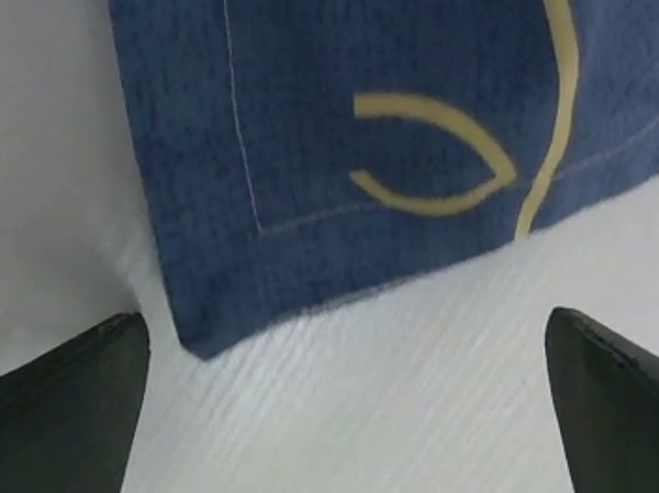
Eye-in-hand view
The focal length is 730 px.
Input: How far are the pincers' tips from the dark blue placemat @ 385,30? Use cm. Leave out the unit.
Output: 5.9
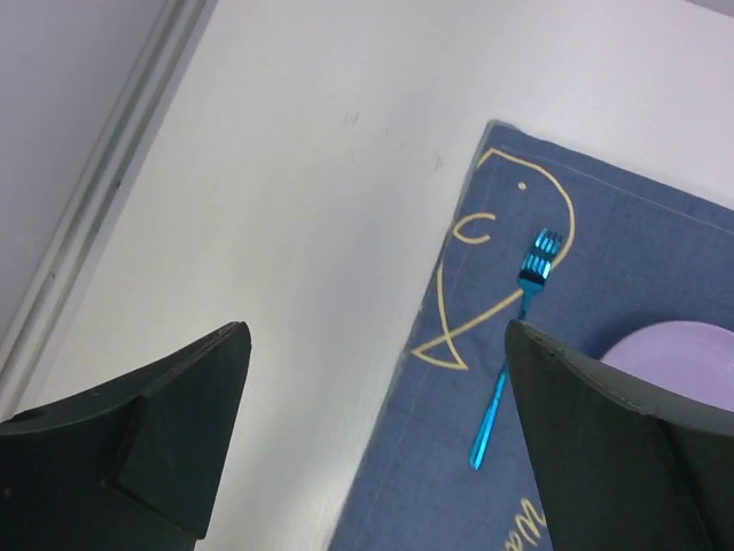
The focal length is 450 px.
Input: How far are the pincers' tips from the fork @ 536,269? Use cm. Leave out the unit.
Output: 29.2
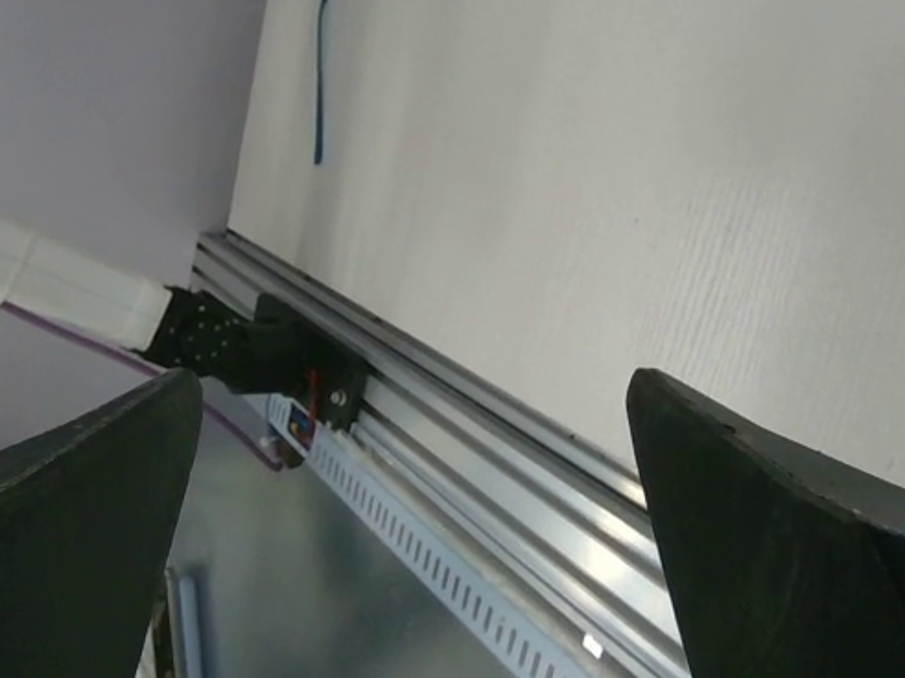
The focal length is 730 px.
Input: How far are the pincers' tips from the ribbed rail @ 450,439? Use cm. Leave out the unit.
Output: 36.4
